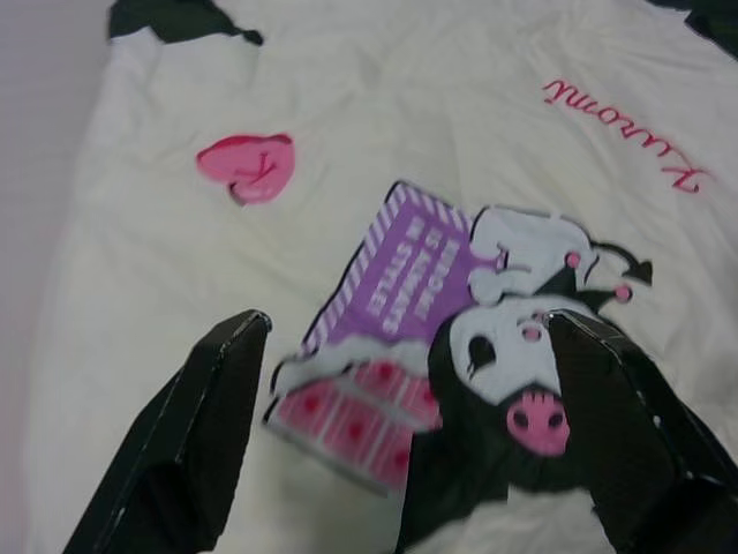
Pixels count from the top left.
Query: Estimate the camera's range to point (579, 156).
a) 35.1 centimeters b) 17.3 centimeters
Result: a
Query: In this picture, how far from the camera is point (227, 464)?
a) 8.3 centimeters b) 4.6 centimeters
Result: a
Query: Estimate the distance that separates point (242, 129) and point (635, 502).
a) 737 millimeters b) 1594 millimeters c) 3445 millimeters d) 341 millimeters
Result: d
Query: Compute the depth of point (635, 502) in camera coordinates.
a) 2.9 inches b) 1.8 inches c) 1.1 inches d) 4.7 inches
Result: a
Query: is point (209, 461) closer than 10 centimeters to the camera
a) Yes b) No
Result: a
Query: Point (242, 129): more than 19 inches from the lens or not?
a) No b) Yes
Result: a
